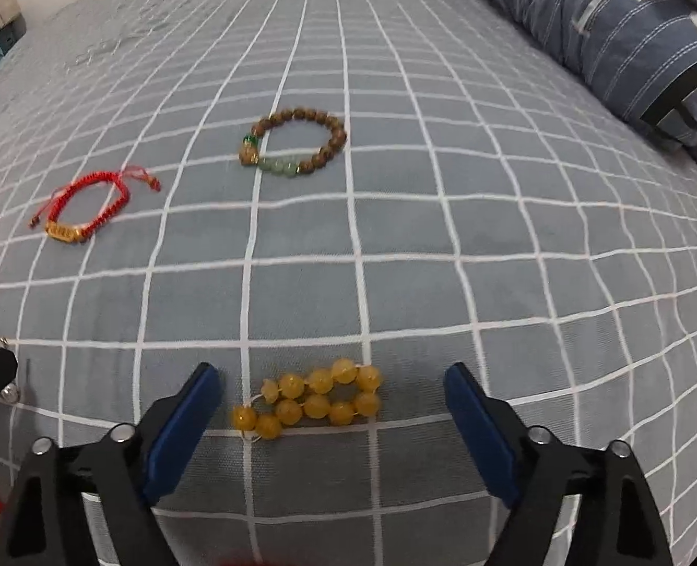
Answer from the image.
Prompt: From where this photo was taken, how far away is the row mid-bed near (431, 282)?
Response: 14.2 cm

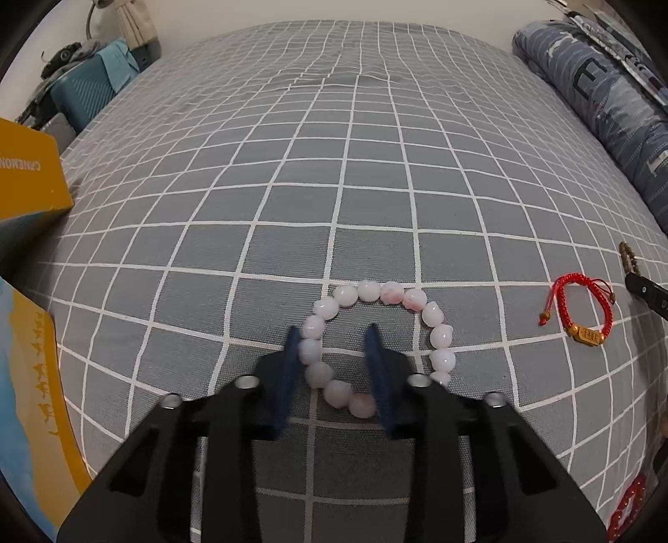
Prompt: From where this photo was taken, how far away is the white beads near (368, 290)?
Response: 12.5 cm

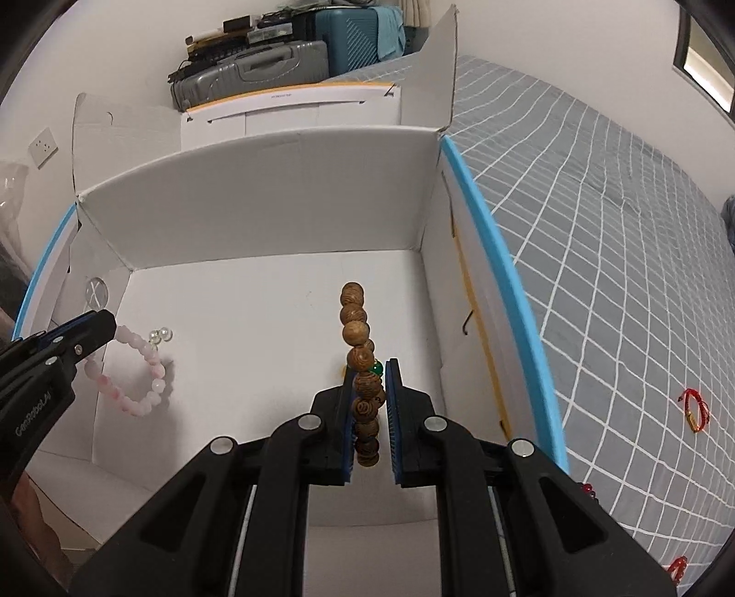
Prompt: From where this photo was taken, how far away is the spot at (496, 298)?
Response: 10.7 cm

